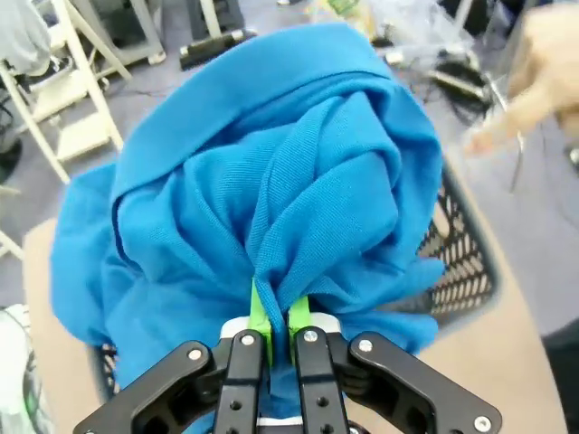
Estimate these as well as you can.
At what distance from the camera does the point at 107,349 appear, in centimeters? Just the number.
20.9
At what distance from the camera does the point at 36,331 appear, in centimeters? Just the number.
32.9
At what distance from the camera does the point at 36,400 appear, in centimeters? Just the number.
40.3
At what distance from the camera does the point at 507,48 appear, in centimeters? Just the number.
112.6
